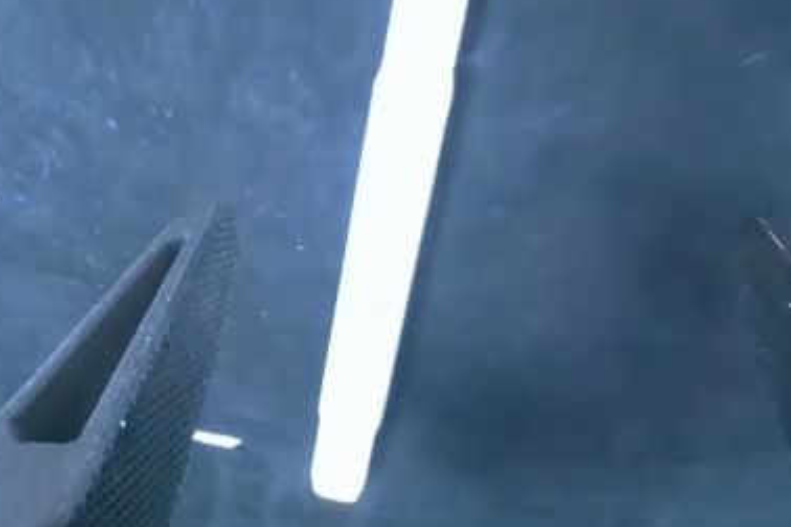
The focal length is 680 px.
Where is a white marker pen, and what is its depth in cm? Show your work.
Position in the image: (392, 216)
Edges: (353, 209), (425, 222)
Apparent size = sqrt((425 - 353)^2 + (222 - 209)^2) = 73 px
True size: about 1.8 cm
Depth = focal length * true size / apparent size = 680 * 1.8 / 73 = 16.8 cm
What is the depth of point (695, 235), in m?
0.168
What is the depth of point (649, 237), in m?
0.169
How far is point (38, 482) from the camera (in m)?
0.072
